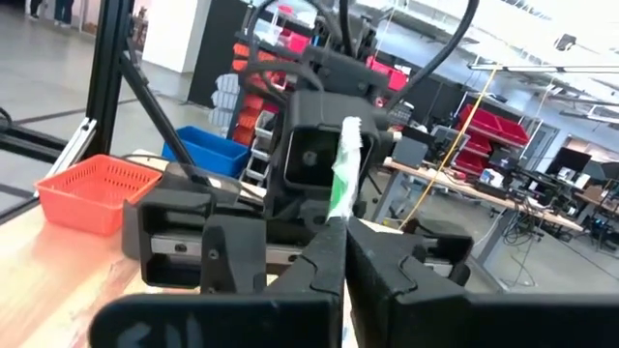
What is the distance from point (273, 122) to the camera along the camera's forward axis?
2301 mm

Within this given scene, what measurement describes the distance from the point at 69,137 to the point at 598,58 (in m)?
6.02

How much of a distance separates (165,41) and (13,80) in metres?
2.03

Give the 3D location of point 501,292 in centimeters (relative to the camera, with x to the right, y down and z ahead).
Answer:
(159.3, 98.1, 260.8)

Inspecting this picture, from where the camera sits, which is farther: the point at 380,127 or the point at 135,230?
the point at 135,230

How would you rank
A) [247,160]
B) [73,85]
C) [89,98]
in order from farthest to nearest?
[73,85], [247,160], [89,98]

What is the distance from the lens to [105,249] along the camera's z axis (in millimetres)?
426

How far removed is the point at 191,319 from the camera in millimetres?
35

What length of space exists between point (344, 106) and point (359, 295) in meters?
0.12

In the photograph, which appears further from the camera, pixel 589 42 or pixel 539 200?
pixel 589 42

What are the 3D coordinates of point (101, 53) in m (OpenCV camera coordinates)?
(-0.342, -0.198, 0.503)

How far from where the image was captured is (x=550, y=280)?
3.26 m

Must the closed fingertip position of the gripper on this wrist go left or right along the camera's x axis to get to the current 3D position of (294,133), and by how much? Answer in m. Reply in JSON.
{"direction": "left", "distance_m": 0.019}

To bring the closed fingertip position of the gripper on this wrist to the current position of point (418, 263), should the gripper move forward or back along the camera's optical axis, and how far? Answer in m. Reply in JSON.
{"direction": "back", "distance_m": 0.039}

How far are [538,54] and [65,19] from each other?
23.081 feet

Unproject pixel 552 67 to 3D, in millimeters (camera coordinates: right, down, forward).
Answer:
(3300, -1489, 4246)

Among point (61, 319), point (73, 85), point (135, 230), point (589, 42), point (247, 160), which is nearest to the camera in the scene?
point (61, 319)

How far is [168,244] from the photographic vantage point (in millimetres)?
166

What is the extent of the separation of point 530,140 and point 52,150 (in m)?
5.68

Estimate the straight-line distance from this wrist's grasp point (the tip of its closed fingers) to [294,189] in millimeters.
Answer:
75

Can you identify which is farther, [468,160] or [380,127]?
[468,160]

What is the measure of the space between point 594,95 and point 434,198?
111.08 inches

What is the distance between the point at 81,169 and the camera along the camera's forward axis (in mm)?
499

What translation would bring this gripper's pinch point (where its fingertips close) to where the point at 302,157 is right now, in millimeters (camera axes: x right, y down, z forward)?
(-16, -29, 61)

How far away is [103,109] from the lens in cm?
53.9

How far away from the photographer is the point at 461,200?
16.361 ft

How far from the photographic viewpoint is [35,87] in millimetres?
3115
